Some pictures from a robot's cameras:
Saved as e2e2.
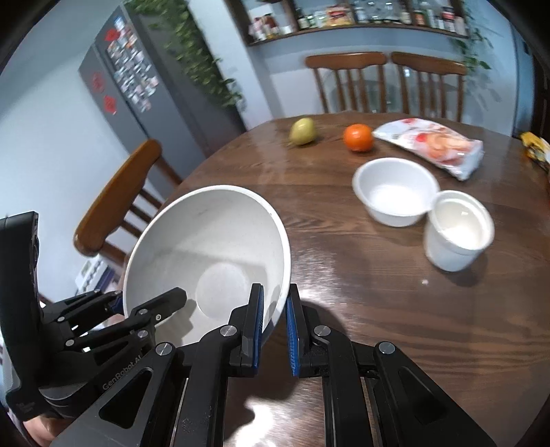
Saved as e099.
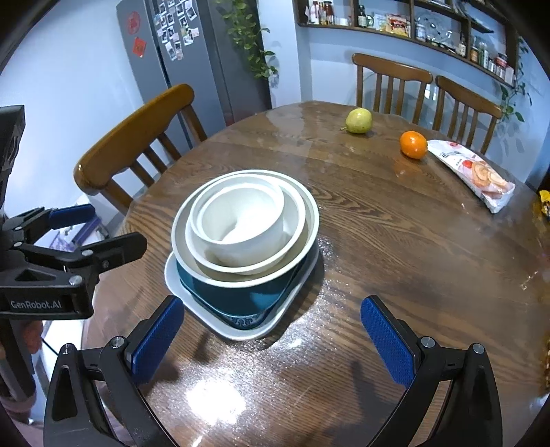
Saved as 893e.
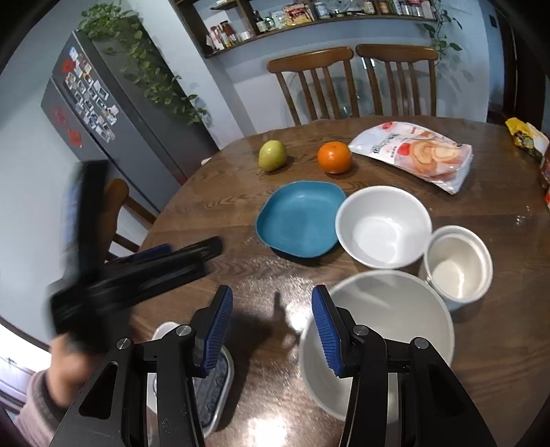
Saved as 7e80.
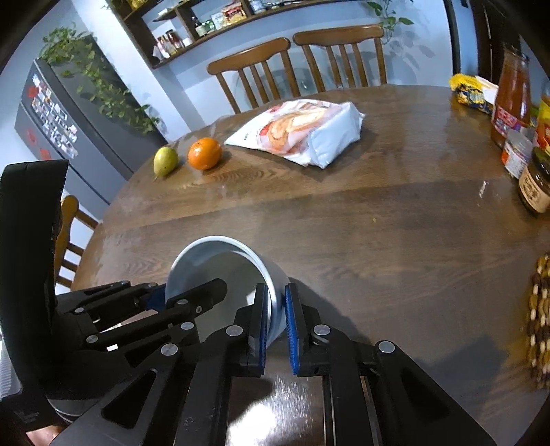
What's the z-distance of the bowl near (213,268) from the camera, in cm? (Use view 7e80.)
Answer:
15.5 centimetres
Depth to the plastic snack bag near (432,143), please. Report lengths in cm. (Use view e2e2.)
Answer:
26.4 centimetres
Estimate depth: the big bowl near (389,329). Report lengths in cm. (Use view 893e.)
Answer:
18.3 centimetres
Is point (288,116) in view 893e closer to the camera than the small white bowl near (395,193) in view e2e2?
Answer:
nope
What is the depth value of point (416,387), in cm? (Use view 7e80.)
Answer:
4.5 centimetres
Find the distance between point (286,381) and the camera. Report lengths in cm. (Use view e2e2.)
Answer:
18.2 centimetres
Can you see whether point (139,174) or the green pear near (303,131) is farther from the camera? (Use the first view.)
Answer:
point (139,174)
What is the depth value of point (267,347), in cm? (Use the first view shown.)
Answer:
21.2 centimetres
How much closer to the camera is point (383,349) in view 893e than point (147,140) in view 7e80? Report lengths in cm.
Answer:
107.3 centimetres
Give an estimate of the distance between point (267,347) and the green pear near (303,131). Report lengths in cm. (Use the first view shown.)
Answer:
40.5 centimetres
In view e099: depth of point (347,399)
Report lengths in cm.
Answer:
14.4 centimetres
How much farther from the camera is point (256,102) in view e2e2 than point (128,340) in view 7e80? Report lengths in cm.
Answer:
111.9 centimetres
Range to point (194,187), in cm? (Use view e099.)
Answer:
34.7 centimetres
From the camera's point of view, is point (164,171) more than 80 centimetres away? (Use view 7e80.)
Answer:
nope
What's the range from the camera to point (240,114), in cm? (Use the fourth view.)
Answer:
46.1 centimetres
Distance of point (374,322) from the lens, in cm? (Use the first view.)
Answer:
19.2 centimetres
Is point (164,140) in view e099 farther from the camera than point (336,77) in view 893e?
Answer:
nope
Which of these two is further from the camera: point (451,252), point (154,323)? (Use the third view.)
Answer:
point (154,323)
